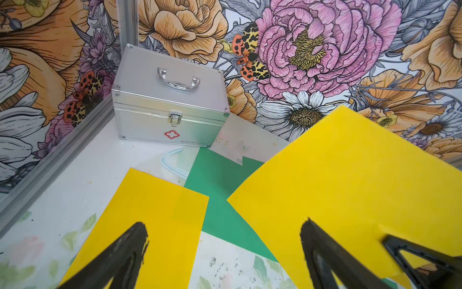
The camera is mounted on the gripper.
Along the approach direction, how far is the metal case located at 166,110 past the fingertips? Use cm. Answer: 28.8cm
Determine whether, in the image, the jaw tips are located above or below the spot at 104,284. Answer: above
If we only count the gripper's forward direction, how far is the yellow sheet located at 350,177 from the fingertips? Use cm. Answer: 10.3cm
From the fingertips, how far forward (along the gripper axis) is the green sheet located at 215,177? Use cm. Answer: 31.1cm
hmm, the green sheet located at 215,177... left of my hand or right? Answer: left
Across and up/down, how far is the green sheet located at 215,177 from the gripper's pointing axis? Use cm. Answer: 3.0cm left and 21.3cm down
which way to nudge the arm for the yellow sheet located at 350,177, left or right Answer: right
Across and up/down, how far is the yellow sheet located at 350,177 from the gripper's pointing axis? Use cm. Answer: 15.9cm right and 4.5cm down
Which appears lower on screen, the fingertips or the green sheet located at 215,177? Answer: the fingertips
